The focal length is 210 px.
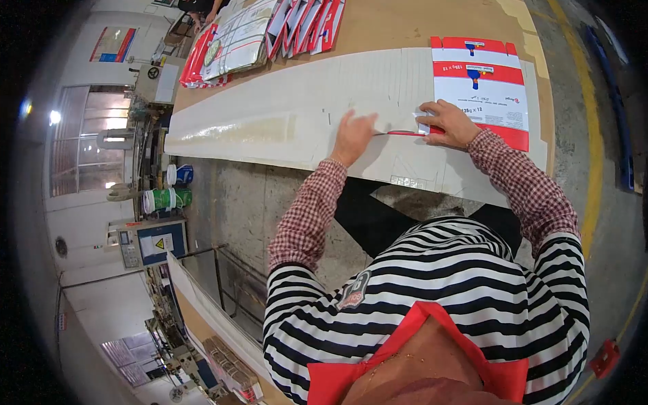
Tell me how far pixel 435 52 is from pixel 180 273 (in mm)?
2101

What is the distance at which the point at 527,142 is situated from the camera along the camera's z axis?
28.0 centimetres

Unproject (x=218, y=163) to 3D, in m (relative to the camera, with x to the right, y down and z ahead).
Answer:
(-1.317, -0.480, 2.368)

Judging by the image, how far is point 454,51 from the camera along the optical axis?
0.343 m

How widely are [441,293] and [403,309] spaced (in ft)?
0.149

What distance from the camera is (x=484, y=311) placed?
0.440 ft

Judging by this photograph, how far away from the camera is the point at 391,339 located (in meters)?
0.167

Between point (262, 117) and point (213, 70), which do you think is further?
point (213, 70)

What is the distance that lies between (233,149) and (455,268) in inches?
36.37

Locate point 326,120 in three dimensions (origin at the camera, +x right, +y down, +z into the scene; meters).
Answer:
(0.004, -0.234, 0.573)

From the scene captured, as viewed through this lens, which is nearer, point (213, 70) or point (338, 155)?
point (338, 155)

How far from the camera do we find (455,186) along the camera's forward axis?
39.3 centimetres

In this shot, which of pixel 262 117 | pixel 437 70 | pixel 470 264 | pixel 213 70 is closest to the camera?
pixel 470 264

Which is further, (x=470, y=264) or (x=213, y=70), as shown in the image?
(x=213, y=70)

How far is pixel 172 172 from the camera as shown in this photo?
2.748 meters

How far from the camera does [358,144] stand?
1.466ft

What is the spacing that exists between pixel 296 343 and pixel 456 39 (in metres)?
0.691

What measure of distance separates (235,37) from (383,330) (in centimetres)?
114.8

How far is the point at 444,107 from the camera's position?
352 millimetres

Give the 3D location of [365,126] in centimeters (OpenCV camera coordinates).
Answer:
(8.9, -16.3, 42.8)

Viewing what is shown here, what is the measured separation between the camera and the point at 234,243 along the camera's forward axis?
2.310m

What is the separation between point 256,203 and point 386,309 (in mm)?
1922

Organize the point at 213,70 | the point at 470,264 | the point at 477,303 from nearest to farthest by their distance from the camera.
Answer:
1. the point at 477,303
2. the point at 470,264
3. the point at 213,70
